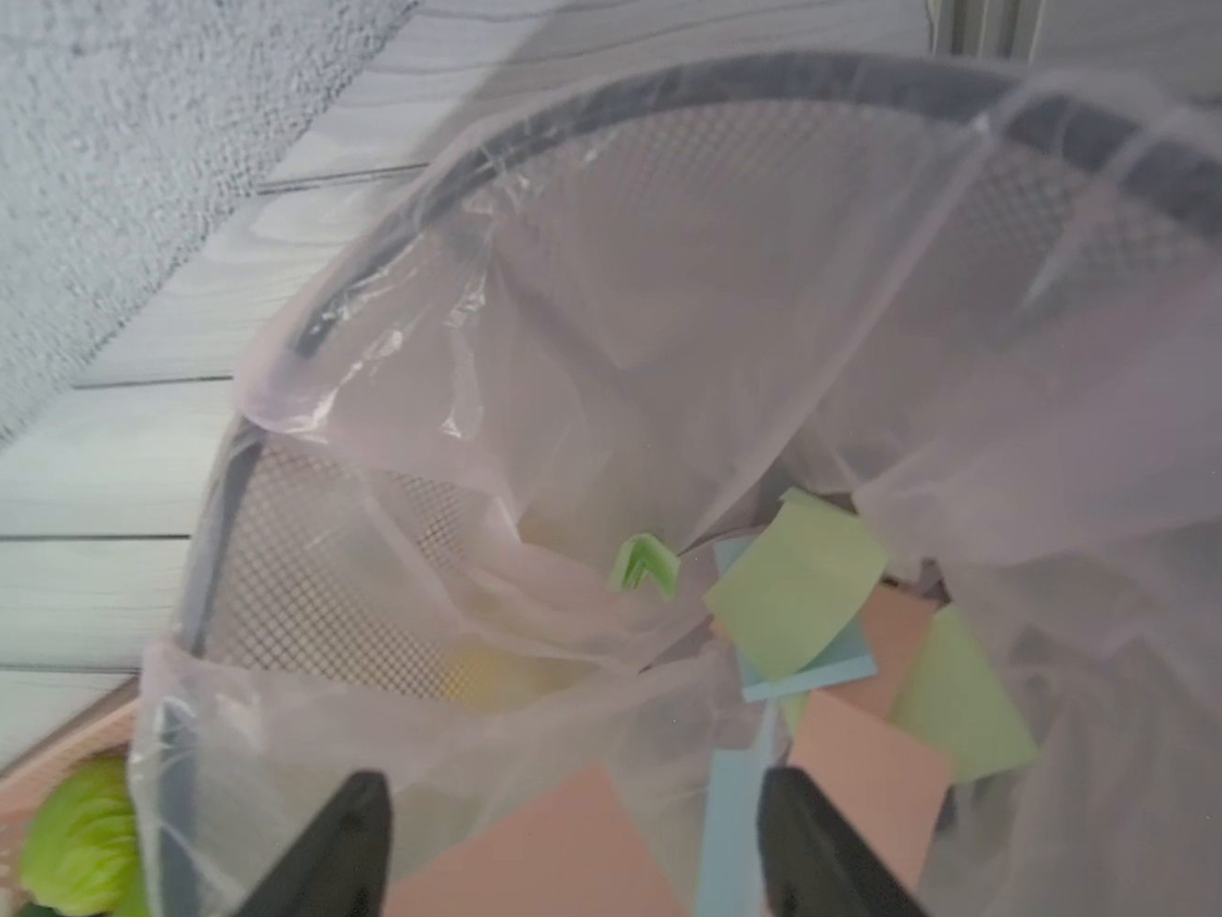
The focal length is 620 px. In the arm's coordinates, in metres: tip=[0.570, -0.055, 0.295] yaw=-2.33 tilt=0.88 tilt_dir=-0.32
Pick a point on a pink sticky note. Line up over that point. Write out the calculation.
Pink sticky note: at (560, 878)
Where the gripper would land: (790, 675)
Gap right in the image ~ -0.054 m
Gap up in the image ~ -0.048 m
Image right, in the arm's axes = (cos(yaw), sin(yaw)) = (cos(-2.33), sin(-2.33)) = (-0.688, -0.725)
Image up, in the arm's axes = (-sin(yaw), cos(yaw)) = (0.725, -0.688)
Move = gap right * image right + gap up * image up = -0.054 * (-0.688, -0.725) + (-0.048) * (0.725, -0.688) = (0.002, 0.072) m
Target = tip + move = (0.570, -0.055) + (0.002, 0.072) = (0.572, 0.017) m
Distance to move = sqrt(0.002**2 + 0.072**2) = 0.072 m
Lined up to begin with (within 0.02 m)? 0.072 >= 0.02, so no
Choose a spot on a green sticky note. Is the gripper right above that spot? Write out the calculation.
Green sticky note: at (795, 588)
Where the gripper would land: (790, 675)
Gap right in the image ~ 0.007 m
Gap up in the image ~ 0.032 m
Image right, in the arm's axes = (cos(yaw), sin(yaw)) = (cos(-2.33), sin(-2.33)) = (-0.688, -0.725)
Image up, in the arm's axes = (-sin(yaw), cos(yaw)) = (0.725, -0.688)
Move = gap right * image right + gap up * image up = 0.007 * (-0.688, -0.725) + 0.032 * (0.725, -0.688) = (0.018, -0.027) m
Target = tip + move = (0.570, -0.055) + (0.018, -0.027) = (0.588, -0.082) m
Distance to move = sqrt(0.018**2 + (-0.027)**2) = 0.032 m
Lined up (within 0.02 m)? 0.032 >= 0.02, so no
